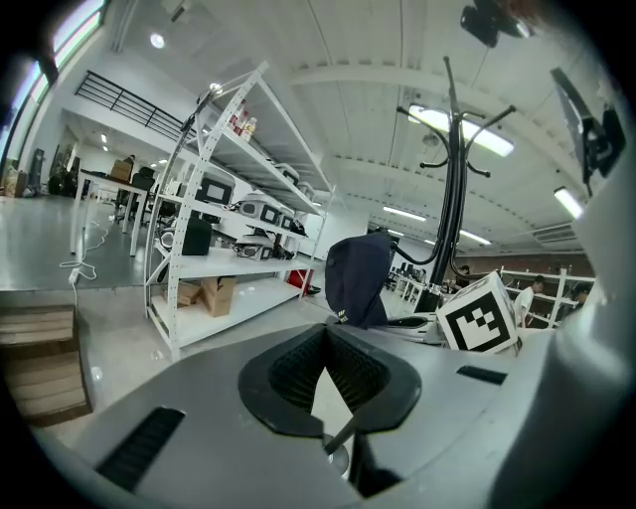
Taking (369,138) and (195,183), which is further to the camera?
(369,138)

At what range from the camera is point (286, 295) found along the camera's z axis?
6.583ft

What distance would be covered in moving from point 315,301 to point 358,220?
343.6cm

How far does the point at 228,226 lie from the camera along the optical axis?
4323 mm

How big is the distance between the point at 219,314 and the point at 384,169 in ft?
11.663

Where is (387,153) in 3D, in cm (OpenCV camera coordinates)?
(119.7, -178.0, 228.1)

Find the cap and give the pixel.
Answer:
[361, 278]

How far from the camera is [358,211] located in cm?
497.4

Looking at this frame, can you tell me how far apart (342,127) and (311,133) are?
0.513 metres

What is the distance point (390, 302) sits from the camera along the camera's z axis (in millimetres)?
3777

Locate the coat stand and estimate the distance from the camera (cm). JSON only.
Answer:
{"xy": [452, 198], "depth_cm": 29.8}

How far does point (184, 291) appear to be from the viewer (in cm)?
93.8

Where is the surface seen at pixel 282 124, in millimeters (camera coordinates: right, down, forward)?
(-302, -1027, 970)

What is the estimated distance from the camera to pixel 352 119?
178.3 centimetres

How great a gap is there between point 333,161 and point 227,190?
2.921 m

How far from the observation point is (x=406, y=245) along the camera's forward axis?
5026mm

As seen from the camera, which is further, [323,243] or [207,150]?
[323,243]

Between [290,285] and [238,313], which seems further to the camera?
[290,285]

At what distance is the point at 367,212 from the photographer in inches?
193.84
